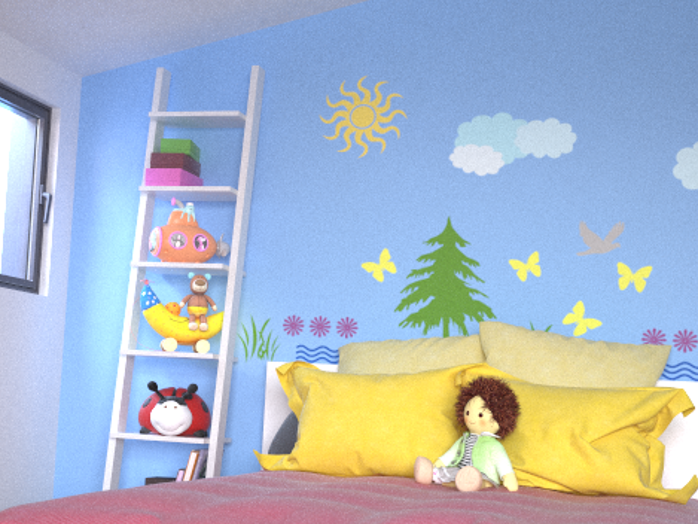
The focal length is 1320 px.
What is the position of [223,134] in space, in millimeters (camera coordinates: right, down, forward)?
(-454, -460, 4768)

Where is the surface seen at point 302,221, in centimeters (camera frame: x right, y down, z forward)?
(-16, -14, 466)

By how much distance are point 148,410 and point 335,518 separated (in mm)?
1928

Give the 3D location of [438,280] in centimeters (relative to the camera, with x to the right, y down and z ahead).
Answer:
(30, 6, 452)

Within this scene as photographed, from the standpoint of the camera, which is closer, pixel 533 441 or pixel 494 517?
pixel 494 517

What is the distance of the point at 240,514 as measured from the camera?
258 centimetres

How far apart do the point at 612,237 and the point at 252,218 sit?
125 centimetres

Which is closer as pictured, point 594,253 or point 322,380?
point 322,380

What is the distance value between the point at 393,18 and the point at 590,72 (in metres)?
0.71

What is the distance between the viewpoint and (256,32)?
15.7ft

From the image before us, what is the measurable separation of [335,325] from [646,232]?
1084 mm

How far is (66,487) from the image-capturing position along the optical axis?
476 cm

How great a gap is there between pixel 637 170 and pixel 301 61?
1235 mm

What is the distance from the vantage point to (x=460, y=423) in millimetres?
3661

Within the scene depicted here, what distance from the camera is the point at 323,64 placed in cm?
471

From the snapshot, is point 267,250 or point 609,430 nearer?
point 609,430

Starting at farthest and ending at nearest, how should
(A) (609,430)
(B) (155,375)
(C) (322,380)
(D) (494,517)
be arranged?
1. (B) (155,375)
2. (C) (322,380)
3. (A) (609,430)
4. (D) (494,517)

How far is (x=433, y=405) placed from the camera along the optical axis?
3825 millimetres

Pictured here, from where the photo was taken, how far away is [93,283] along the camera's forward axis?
15.8 feet

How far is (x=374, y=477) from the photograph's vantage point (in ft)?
12.1

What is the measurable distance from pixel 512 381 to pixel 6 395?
5.71 ft

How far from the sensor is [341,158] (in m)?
4.65

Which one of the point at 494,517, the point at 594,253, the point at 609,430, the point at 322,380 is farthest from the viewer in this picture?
the point at 594,253
